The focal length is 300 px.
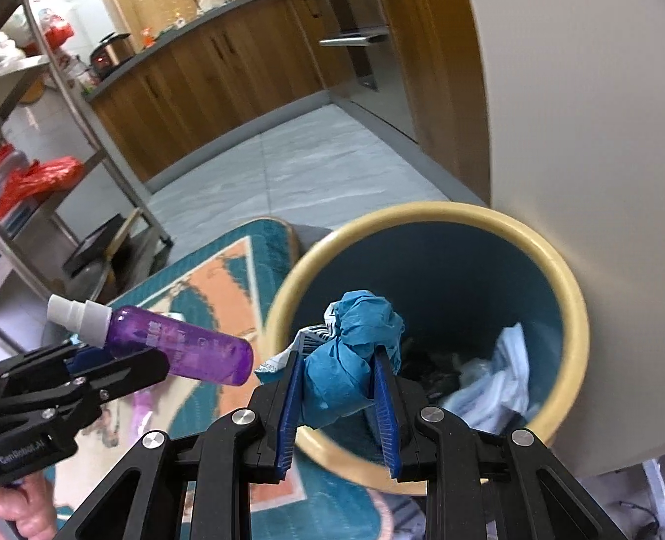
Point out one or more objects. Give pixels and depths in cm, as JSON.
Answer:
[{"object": "purple spray bottle", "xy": [181, 347], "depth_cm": 14.1}, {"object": "bin", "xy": [570, 322], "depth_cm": 16.5}]

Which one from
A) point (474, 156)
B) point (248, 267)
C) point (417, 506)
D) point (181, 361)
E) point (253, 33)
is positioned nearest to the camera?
point (181, 361)

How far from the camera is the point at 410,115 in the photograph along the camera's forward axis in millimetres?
642

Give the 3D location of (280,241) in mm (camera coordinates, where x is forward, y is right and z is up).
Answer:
(421, -72, 40)

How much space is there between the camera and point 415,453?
0.065 m

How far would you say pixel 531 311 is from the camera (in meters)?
0.237

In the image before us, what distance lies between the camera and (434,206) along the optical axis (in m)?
0.286

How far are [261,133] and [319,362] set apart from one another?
5.598 ft

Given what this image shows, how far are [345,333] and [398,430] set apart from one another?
0.052 m

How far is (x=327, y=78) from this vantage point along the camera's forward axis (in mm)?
1328

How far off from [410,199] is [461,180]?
194 millimetres

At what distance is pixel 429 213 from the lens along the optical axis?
0.942ft

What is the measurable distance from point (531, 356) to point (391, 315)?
20.5cm

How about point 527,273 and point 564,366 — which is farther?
point 527,273

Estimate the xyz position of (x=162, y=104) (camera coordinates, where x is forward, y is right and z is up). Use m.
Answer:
(1.271, -0.921, 0.906)

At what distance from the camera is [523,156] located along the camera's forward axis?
0.201 metres

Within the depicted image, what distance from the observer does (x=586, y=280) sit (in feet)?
0.575
